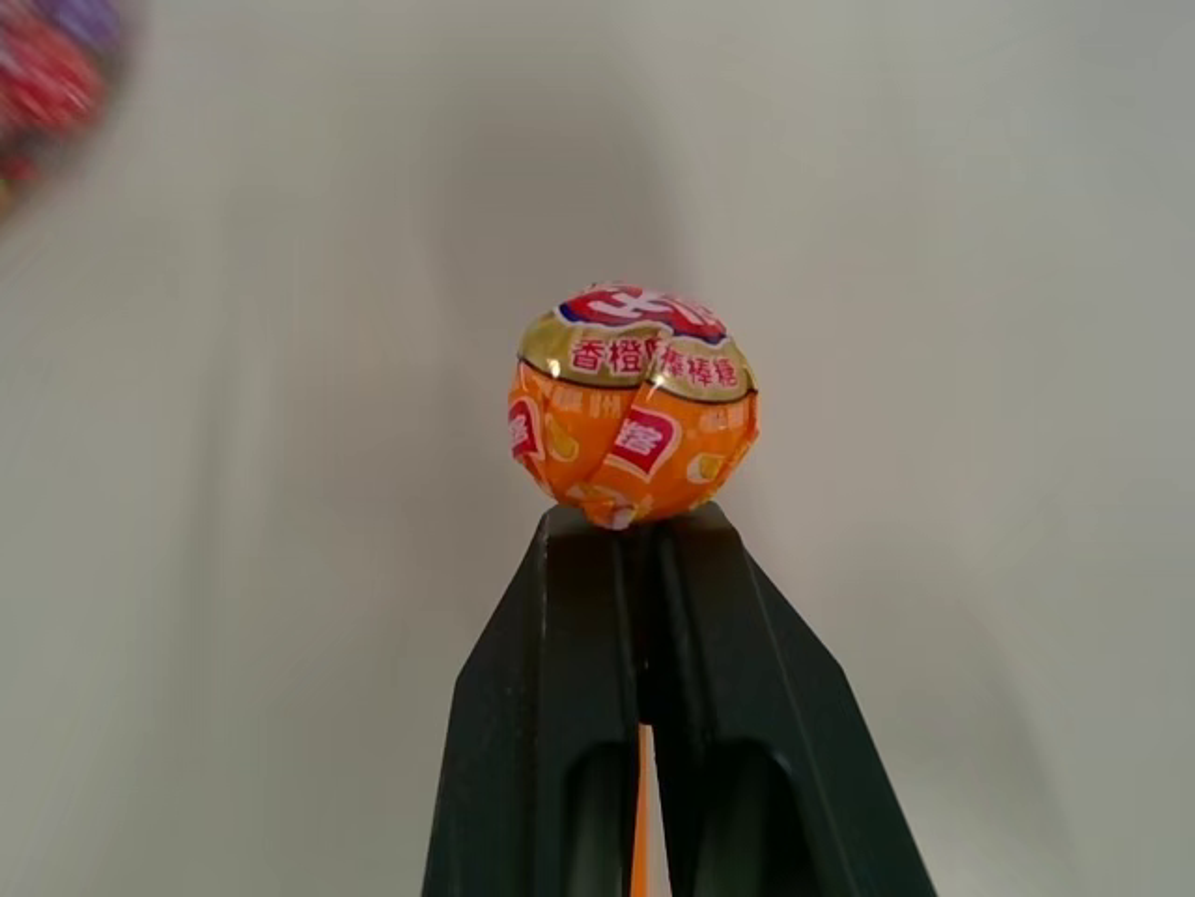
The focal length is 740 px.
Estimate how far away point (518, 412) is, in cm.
8.2
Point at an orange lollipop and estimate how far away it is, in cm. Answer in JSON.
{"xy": [632, 415], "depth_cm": 7.3}
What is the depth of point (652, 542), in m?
0.080
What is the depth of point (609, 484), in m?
0.075
